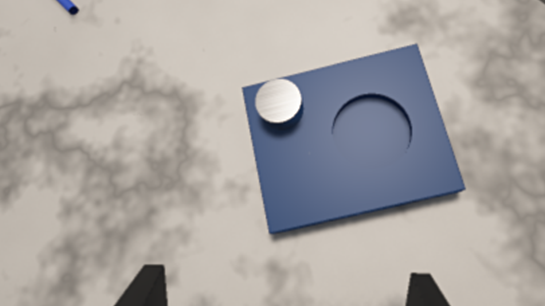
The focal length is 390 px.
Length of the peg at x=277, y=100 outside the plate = 1.1 cm
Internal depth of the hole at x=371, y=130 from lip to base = 0.5 cm
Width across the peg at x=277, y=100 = 1.8 cm
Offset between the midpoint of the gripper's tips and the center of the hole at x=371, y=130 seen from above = 6.6 cm
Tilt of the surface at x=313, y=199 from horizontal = 0°
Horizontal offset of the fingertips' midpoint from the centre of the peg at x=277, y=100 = 7.0 cm
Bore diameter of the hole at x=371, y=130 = 3.2 cm
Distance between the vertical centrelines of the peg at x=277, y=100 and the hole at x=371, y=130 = 3.8 cm
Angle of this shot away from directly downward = 17°
